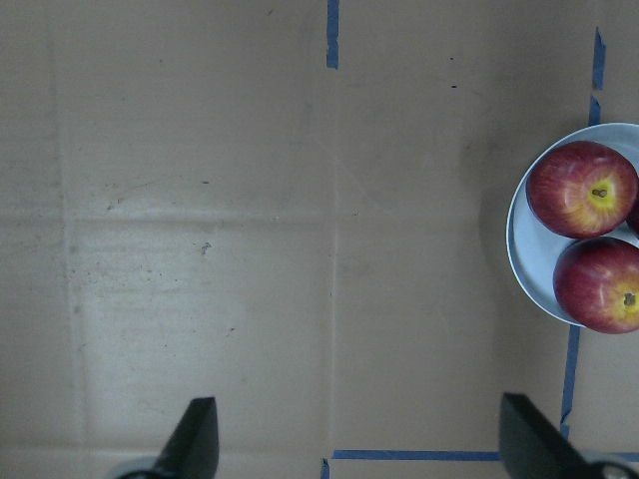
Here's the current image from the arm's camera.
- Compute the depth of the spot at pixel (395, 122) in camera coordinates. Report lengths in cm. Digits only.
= 41.6
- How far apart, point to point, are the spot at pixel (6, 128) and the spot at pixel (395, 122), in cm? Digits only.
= 35.3
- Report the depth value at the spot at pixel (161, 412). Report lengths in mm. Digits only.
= 455
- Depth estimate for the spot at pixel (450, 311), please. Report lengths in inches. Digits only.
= 17.2
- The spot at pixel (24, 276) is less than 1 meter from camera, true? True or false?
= true
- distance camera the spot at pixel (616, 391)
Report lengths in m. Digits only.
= 0.446
